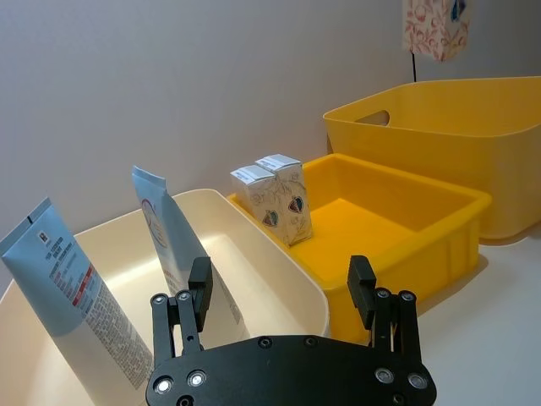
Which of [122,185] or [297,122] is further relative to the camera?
[297,122]

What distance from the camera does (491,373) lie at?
0.222 m

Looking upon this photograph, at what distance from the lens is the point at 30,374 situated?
306 mm

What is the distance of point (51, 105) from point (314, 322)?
14.82 inches

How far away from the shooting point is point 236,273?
1.295 feet

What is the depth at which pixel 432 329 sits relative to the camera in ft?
0.868

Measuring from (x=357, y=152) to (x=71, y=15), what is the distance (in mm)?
377

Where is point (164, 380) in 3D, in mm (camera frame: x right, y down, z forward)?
(-35, 59, 111)

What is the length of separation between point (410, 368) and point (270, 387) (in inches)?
1.87

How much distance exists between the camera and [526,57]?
66.3 cm

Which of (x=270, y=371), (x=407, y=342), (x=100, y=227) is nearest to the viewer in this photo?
(x=270, y=371)

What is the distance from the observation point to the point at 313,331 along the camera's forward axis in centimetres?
25.7

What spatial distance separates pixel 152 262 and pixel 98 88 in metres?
0.235

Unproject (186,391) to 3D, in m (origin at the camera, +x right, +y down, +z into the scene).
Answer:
(-0.027, 0.059, 0.105)

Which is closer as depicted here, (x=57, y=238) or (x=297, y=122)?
(x=57, y=238)

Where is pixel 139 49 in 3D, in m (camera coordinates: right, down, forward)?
(-0.158, -0.188, 0.401)

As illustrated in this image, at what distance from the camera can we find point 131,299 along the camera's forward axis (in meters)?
0.407

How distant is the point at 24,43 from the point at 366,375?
1.482 ft

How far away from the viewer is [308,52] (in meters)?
0.486

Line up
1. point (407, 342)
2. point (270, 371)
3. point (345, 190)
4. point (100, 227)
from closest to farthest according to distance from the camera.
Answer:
point (270, 371) → point (407, 342) → point (100, 227) → point (345, 190)

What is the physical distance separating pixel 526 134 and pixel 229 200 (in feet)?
0.995

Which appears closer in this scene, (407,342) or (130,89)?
(407,342)

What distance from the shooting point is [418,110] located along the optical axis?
56.8 cm
